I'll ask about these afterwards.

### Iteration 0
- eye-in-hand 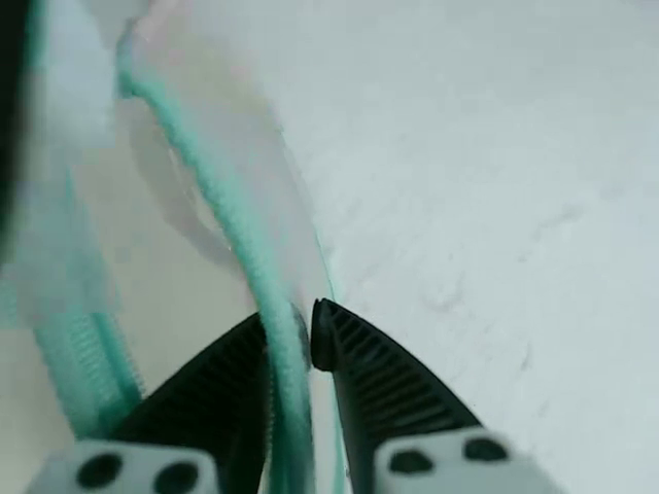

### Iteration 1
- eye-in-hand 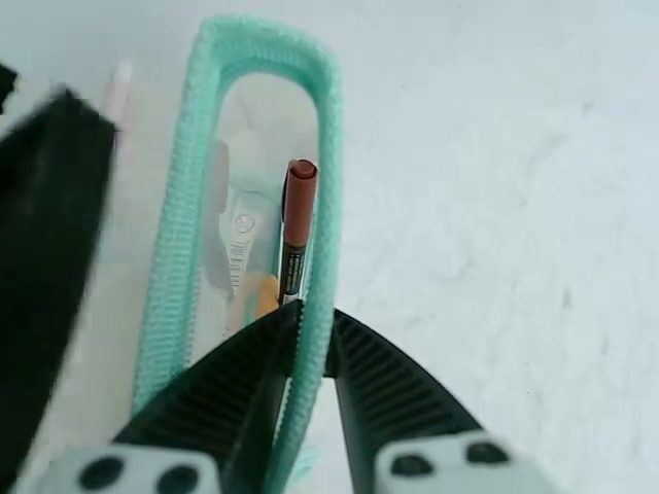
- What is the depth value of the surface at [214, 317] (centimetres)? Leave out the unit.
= 28.4
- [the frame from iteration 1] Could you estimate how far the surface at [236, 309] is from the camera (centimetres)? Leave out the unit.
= 28.4
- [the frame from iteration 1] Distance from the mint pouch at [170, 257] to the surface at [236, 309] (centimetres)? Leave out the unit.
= 16.9
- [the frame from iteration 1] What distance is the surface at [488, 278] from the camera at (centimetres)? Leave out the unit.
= 29.3
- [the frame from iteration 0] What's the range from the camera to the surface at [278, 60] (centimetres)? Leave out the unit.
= 30.2
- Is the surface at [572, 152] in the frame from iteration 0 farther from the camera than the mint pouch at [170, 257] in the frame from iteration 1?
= Yes.
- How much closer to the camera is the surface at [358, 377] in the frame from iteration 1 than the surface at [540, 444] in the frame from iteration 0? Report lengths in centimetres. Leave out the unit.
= 20.5
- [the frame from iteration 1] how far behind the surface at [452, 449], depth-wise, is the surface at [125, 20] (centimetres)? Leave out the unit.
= 24.2
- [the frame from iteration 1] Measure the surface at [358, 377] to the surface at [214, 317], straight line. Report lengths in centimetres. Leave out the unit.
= 19.4
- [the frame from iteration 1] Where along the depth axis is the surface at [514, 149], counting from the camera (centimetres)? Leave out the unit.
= 29.6
